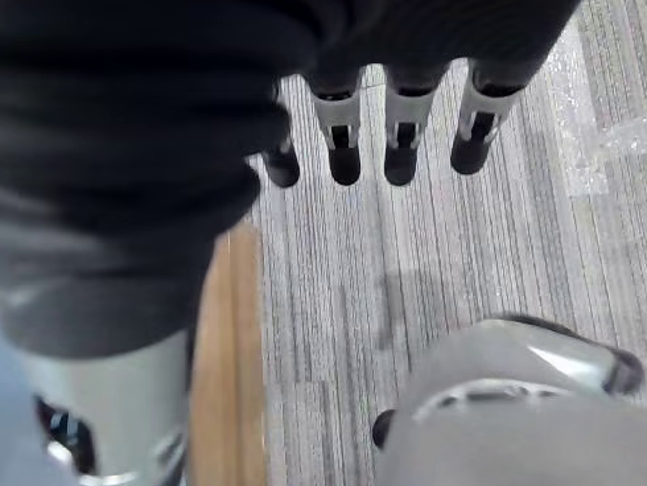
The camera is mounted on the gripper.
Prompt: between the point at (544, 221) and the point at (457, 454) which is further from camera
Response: The point at (544, 221)

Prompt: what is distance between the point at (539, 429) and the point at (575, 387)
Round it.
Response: About 2 inches

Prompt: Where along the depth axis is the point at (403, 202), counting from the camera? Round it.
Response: About 25 inches

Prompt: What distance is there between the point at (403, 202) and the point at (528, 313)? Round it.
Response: About 9 inches

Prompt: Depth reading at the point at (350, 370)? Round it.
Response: About 25 inches

